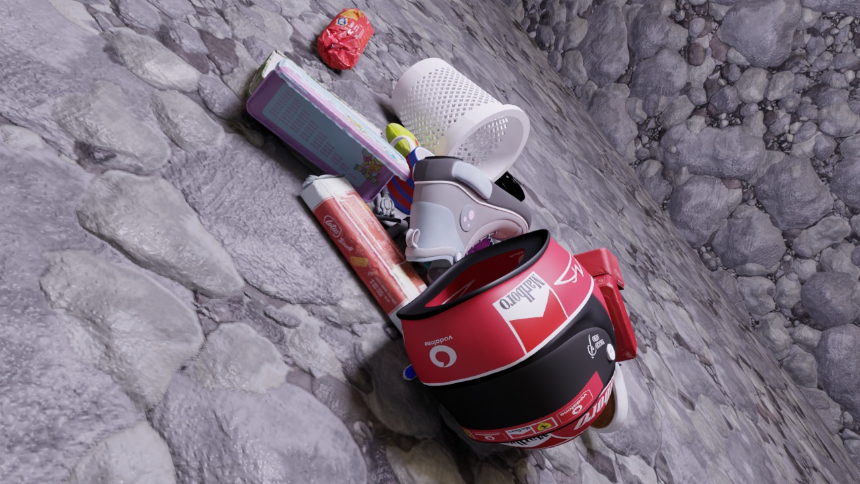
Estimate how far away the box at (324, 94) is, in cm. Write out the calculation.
Edges: (247, 89), (382, 131)
Physical size: about 20.2 cm
Size in the image = sqrt((382 - 247)^2 + (131 - 89)^2) = 141 px
Focal length: about 620 px
Distance = focal length * physical size / size in the image = 620 * 20.2 / 141 = 88.8 cm
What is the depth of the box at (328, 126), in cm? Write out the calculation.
Edges: (262, 65), (407, 178)
Physical size: about 23.5 cm
Size in the image = sqrt((407 - 262)^2 + (178 - 65)^2) = 184 px
Distance = focal length * physical size / size in the image = 620 * 23.5 / 184 = 79.2 cm
